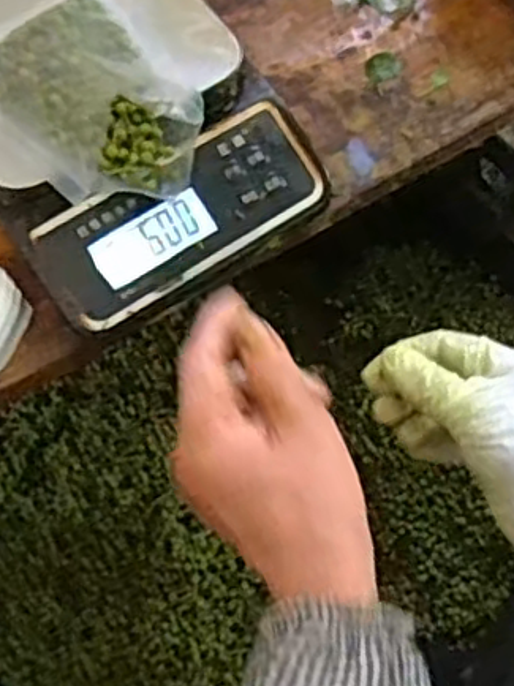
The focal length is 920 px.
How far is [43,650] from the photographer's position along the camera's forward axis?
59.0cm

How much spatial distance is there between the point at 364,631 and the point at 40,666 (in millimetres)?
320

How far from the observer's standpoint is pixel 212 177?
0.47 m

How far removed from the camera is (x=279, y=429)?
1.190 feet

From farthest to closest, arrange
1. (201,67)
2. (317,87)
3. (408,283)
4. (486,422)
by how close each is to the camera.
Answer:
1. (408,283)
2. (317,87)
3. (201,67)
4. (486,422)

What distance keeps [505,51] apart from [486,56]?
1.2 centimetres

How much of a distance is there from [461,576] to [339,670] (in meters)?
0.29

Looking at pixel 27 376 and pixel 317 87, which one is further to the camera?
pixel 317 87

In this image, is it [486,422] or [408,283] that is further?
[408,283]

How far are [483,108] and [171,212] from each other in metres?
0.19

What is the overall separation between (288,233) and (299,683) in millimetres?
238

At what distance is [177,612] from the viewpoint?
618mm

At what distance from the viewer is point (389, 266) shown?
0.67 metres

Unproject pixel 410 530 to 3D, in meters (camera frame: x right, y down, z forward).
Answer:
(0.105, 0.127, 0.617)

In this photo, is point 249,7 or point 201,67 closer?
point 201,67

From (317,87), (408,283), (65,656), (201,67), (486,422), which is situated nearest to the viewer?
(486,422)

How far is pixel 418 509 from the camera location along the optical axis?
615 millimetres

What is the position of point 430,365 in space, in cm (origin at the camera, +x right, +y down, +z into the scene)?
(8.1, 1.1, 41.7)

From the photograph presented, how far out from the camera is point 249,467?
352 millimetres

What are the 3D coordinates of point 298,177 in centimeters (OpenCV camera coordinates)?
(2.2, -8.6, 47.7)

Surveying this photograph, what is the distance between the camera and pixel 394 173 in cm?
49.3

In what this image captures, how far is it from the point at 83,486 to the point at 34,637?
0.363 ft

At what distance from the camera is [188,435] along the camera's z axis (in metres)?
0.37
